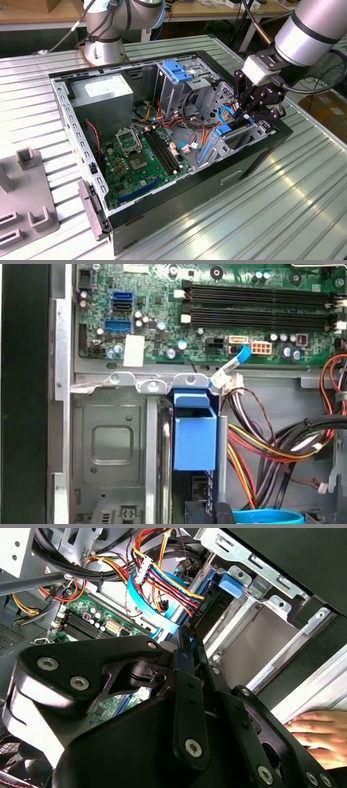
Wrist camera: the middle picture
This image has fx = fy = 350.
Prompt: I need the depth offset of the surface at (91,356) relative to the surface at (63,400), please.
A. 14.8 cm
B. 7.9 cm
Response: A

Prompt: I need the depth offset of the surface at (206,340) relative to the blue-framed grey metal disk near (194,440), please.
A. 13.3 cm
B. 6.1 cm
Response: A

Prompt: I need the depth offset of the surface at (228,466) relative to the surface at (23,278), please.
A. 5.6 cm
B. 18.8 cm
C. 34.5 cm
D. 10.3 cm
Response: B

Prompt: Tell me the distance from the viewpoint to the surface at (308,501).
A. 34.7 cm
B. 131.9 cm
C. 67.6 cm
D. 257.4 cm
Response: A

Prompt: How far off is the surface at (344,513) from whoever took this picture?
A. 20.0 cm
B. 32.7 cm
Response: B

